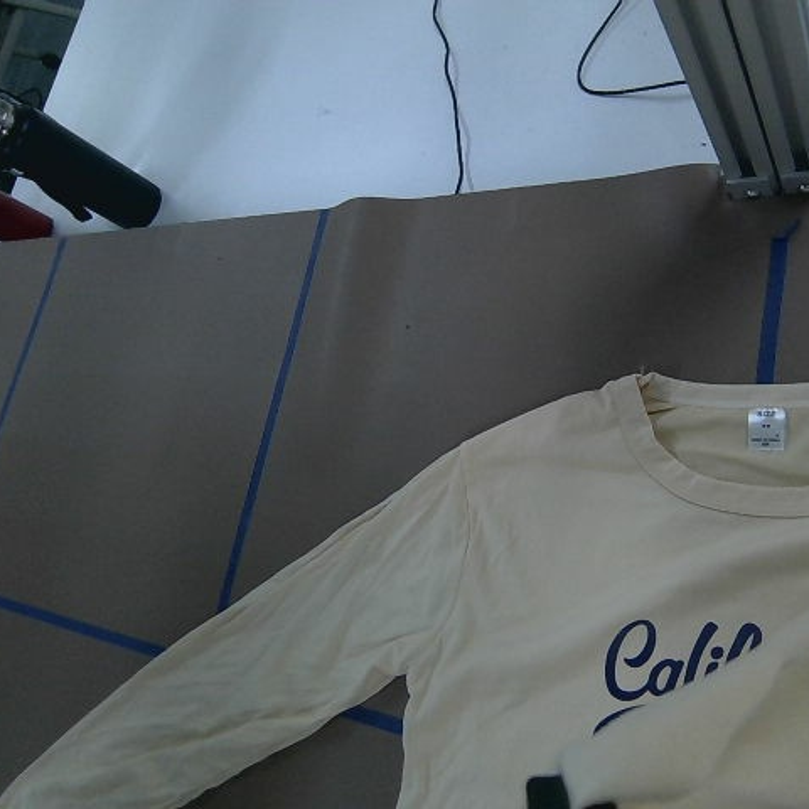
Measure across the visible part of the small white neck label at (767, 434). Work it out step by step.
True size ~ 2.5 cm
Opposite edges: (767, 408), (767, 450)
Size in the image = 450 - 408 = 42 px
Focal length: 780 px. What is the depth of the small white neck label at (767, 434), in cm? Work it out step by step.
Depth = focal length * true size / size in the image = 780 * 2.5 / 42 = 46.4 cm
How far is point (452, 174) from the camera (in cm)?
78.5
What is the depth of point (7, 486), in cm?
80.6
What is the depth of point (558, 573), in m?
0.49
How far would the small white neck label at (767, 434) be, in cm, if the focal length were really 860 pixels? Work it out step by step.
Depth = focal length * true size / size in the image = 860 * 2.5 / 42 = 51.2 cm
